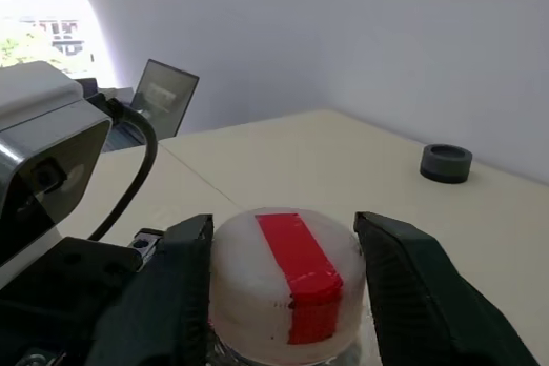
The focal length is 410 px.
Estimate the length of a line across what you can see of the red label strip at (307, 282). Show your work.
Actual size ~ 3.1 cm
Endpoints: (290, 213), (322, 340)
Size in pixels = sqrt((322 - 290)**2 + (340 - 213)**2) = 131 px
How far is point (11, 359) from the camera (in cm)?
10.9
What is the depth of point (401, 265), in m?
0.077
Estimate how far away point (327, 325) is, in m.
0.089
